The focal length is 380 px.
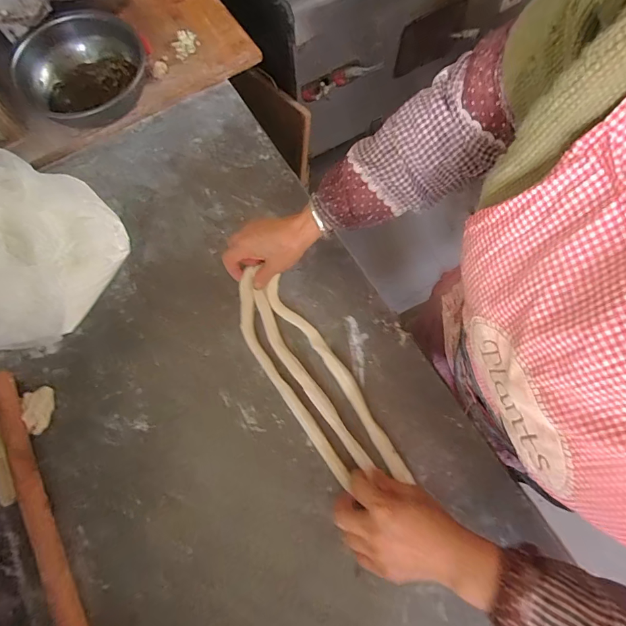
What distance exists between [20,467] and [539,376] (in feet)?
2.042

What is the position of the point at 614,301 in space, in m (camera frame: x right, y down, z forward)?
(0.151, -0.006, 0.188)

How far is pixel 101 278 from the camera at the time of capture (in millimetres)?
587

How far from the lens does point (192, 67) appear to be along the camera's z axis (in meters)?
0.724

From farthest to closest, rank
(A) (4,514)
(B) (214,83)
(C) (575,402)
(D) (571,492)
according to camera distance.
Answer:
(B) (214,83) → (A) (4,514) → (D) (571,492) → (C) (575,402)

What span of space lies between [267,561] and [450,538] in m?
0.233

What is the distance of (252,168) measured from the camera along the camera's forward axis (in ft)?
2.179

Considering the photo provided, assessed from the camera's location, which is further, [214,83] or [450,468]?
[214,83]

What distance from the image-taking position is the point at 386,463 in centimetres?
48.8

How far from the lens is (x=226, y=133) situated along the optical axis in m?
0.685

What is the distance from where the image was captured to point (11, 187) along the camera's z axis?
1.937 feet

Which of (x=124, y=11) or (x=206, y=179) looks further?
(x=124, y=11)

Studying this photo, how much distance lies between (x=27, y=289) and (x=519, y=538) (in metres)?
0.735

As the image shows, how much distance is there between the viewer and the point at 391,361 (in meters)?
0.538

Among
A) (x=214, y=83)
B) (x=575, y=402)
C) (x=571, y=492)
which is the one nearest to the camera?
(x=575, y=402)

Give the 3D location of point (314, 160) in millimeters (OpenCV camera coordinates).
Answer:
(4, -531, 1312)

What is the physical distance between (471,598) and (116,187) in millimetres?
761

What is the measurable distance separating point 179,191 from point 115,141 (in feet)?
0.566

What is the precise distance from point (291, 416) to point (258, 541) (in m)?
0.157

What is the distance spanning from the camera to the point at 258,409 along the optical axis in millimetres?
534

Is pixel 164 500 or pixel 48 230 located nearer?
pixel 164 500

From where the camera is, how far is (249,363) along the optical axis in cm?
55.6

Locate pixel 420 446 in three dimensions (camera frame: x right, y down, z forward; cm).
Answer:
(14.4, 17.8, 50.3)
